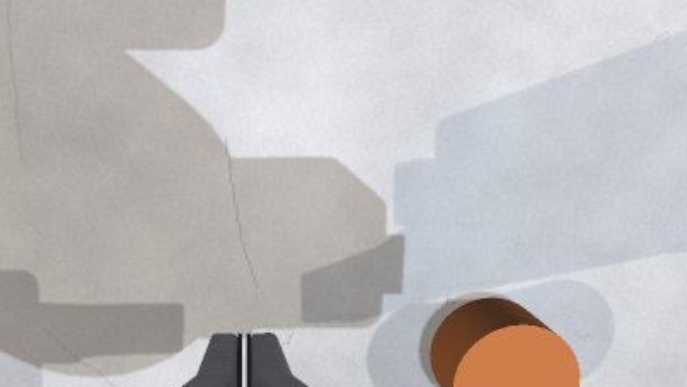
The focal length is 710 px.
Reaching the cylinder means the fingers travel 6.2 centimetres to the right, 0.5 centimetres down and 0.7 centimetres forward.
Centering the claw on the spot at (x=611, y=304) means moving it 9.7 centimetres to the right and 0.5 centimetres up.
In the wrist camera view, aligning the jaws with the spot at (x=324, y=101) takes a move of 2.0 centimetres to the right and 5.7 centimetres up.
